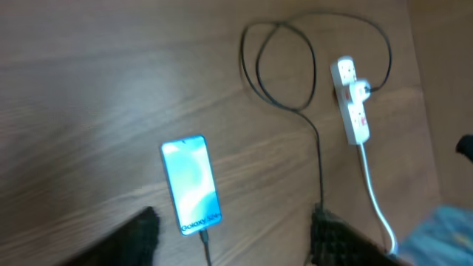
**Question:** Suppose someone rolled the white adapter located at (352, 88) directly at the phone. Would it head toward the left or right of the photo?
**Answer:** Left.

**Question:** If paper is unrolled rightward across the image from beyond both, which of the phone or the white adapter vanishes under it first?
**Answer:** The phone.

